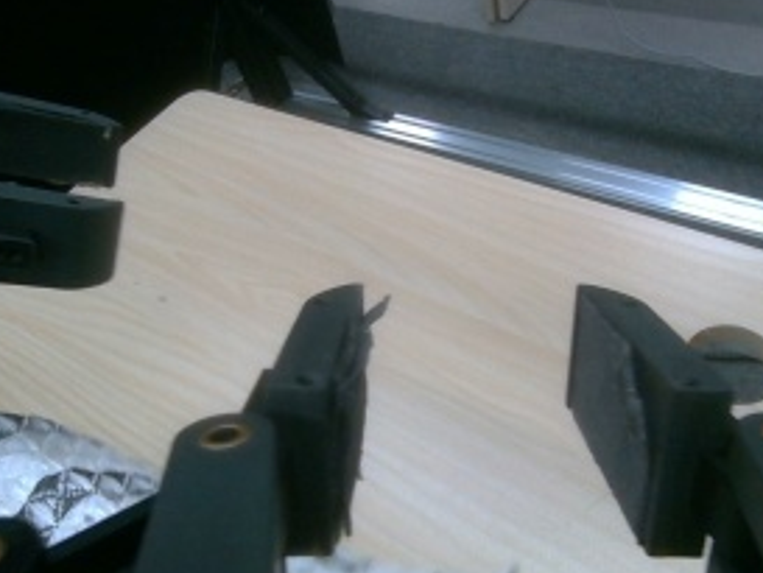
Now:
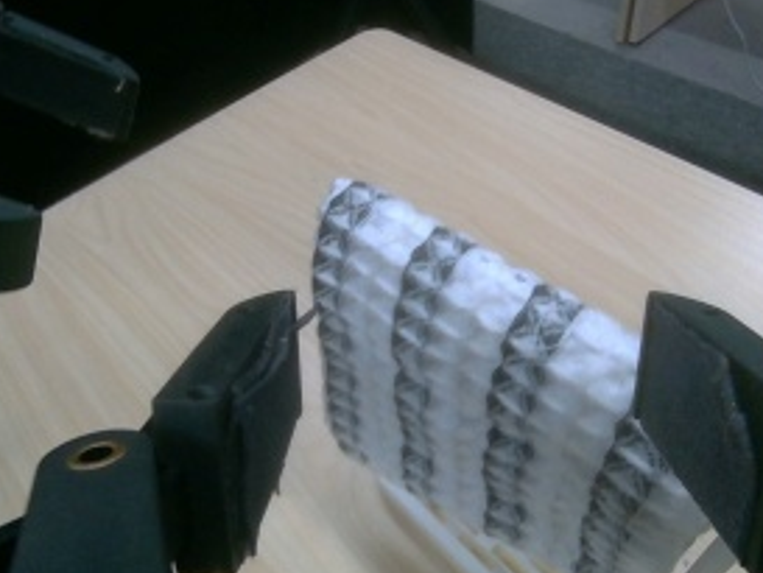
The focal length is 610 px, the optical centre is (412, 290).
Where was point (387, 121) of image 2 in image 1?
[209, 196]
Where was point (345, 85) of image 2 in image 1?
[163, 163]
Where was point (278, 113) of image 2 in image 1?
hidden
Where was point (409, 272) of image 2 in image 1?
hidden
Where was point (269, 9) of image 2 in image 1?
[122, 68]
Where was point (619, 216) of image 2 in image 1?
[453, 256]
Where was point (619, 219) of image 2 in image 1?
[453, 260]
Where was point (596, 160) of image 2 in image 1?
[426, 196]
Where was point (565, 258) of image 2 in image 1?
[402, 318]
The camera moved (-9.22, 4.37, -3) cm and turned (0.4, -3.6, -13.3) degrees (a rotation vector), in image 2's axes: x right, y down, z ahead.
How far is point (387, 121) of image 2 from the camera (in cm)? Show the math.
Match in image 1: (209, 196)
Lens distortion: small
With the camera's turn undone = (209, 196) rotated by (-0.4, 3.6, 13.3) degrees = (277, 163)
Disparity in x = 277 - 387 = -110 px
Pixels from centre = 277 - 412 = -135 px
Depth = (focal length × move right - pixels from centre × move ahead) / disparity = (610 × (-9.22) - (-135) × (-3)) / (-110) = (-5624.2 - 405) / (-110) = -6029.2 / (-110) = 54.8 cm
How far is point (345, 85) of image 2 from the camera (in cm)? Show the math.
Match in image 1: (163, 163)
Lens distortion: small
With the camera's turn undone = (163, 163) rotated by (-0.4, 3.6, 13.3) degrees = (241, 122)
Disparity in x = 241 - 345 = -104 px
Pixels from centre = 241 - 412 = -171 px
Depth = (focal length × move right - pixels from centre × move ahead) / disparity = (610 × (-9.22) - (-171) × (-3)) / (-104) = (-5624.2 - 513) / (-104) = -6137.2 / (-104) = 59.0 cm
